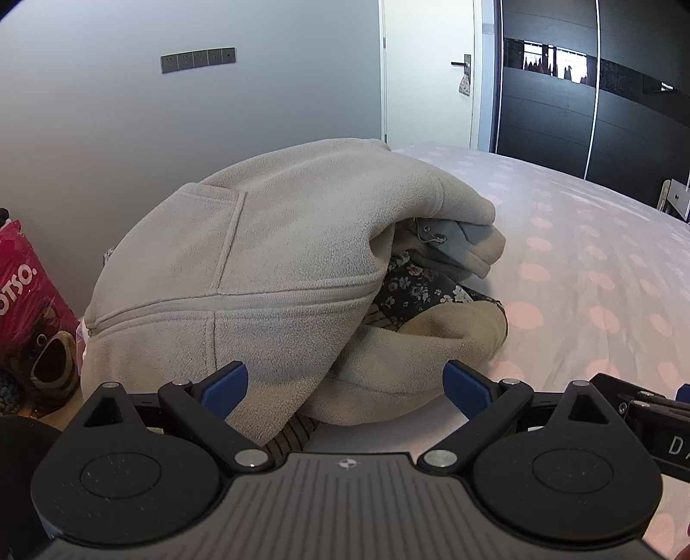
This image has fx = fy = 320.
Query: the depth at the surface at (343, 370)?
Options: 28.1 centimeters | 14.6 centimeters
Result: 28.1 centimeters
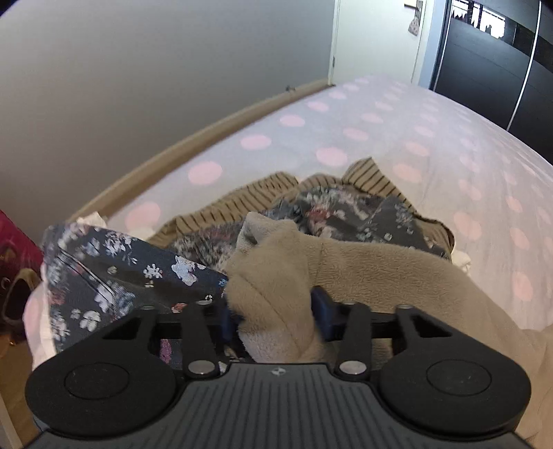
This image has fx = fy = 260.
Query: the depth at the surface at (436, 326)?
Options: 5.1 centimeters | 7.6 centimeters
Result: 7.6 centimeters
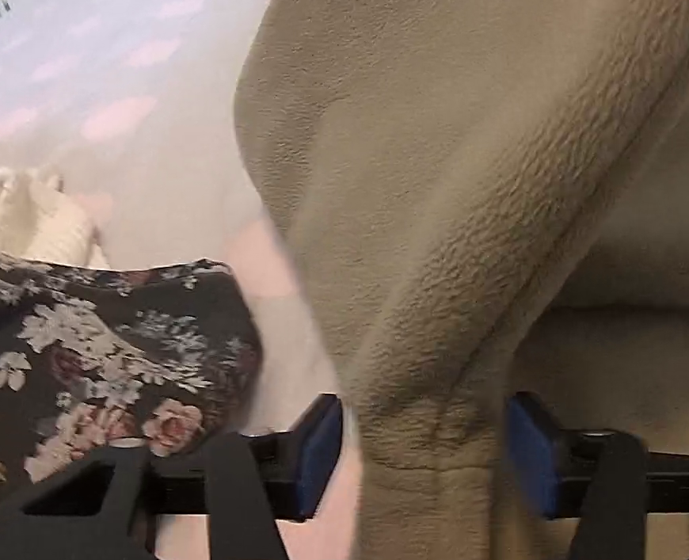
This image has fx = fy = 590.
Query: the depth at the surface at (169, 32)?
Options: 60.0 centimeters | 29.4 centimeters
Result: 60.0 centimeters
